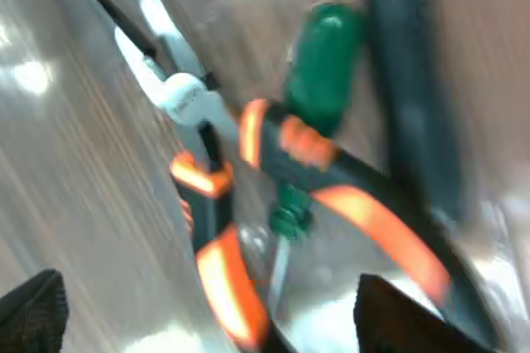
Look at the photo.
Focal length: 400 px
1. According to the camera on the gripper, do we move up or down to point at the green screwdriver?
Up.
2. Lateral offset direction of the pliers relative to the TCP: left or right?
Right.
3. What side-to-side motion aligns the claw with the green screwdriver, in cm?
Right: 3.3 centimeters.
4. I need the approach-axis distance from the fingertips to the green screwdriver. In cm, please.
4.2 centimeters.
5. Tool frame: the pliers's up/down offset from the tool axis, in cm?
Up: 2.5 centimeters.
